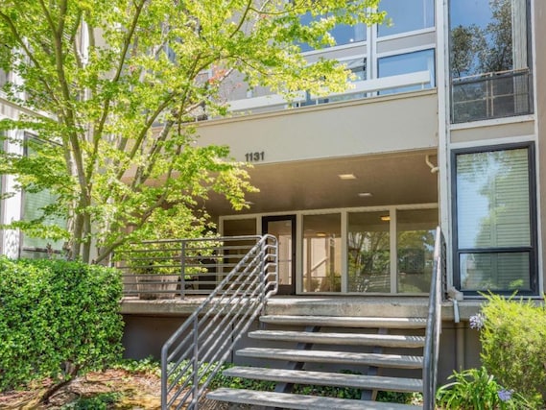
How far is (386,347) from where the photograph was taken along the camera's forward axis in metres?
5.34

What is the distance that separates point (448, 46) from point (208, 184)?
4.93 m

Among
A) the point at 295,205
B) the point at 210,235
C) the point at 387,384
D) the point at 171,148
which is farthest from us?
the point at 295,205

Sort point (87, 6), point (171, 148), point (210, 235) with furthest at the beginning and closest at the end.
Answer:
point (210, 235) → point (171, 148) → point (87, 6)

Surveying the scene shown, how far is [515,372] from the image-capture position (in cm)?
433

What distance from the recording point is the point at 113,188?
6.32 metres

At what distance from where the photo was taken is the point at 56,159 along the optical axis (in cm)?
634

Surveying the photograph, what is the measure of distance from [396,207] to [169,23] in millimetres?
7192

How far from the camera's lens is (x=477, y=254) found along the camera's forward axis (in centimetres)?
614

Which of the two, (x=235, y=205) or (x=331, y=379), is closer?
(x=331, y=379)

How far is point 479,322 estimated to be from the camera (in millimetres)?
4880

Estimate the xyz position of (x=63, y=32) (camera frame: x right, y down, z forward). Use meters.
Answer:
(-2.70, -2.23, 6.29)

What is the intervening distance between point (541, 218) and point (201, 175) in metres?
4.31

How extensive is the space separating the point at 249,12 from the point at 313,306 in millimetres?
3956

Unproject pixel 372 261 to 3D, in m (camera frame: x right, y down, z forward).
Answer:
(2.47, 1.40, 12.05)

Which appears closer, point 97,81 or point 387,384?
point 387,384

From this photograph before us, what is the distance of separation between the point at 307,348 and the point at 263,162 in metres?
3.46

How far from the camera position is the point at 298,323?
19.0 feet

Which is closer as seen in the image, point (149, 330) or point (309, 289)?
point (149, 330)

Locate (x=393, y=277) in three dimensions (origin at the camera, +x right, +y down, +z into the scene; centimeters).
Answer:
(291, 173, 1171)

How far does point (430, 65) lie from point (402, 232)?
4053 millimetres

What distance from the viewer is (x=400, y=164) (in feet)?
26.5

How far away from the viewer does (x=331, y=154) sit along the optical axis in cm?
763
